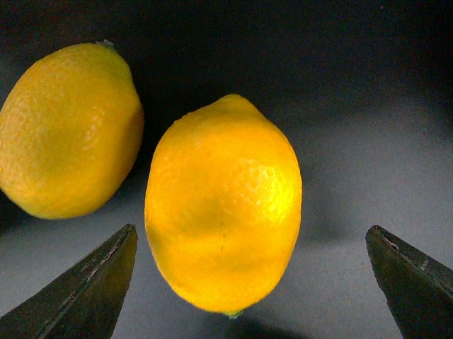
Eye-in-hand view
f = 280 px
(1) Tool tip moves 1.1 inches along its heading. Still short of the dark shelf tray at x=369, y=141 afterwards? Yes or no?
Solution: Yes
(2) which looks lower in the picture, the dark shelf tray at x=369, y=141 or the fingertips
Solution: In the picture, the fingertips appear lower than the dark shelf tray at x=369, y=141.
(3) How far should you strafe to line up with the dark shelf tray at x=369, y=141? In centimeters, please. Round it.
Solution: Estimate: 6 centimeters right.
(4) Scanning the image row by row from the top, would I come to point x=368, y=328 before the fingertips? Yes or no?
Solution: No.
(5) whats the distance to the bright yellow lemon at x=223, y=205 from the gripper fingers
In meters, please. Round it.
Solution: I'd put it at 0.02 meters.
